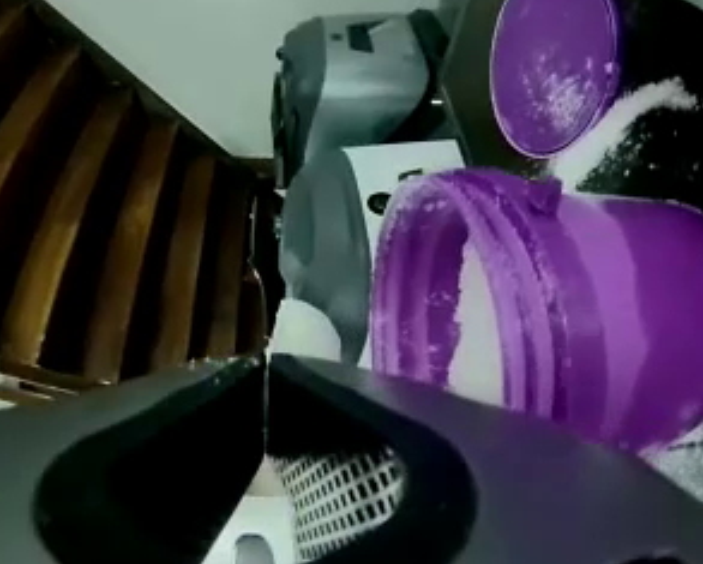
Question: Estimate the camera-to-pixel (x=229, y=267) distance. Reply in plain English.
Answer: It's roughly 163.7 cm from the lens.

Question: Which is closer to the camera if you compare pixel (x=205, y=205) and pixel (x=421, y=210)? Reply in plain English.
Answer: It's pixel (x=421, y=210).

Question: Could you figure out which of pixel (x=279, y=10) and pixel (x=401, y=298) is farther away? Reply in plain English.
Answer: pixel (x=279, y=10)

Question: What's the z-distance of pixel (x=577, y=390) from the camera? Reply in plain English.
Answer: About 11.3 cm from the camera.

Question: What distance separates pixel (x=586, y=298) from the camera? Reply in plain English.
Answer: I'd say 11.2 cm.

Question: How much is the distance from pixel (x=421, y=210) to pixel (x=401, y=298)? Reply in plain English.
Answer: About 7.1 cm, straight-line.

